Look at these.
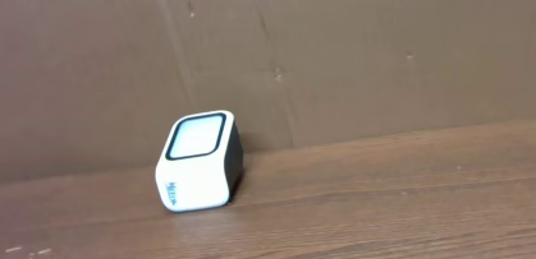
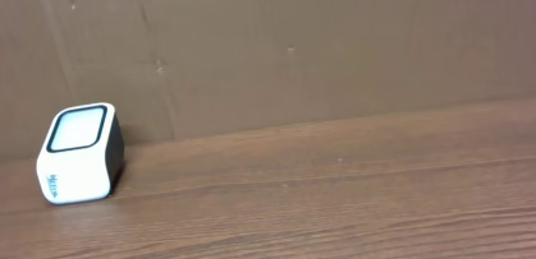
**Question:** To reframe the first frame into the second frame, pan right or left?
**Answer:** right

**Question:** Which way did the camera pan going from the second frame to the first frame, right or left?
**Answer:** left

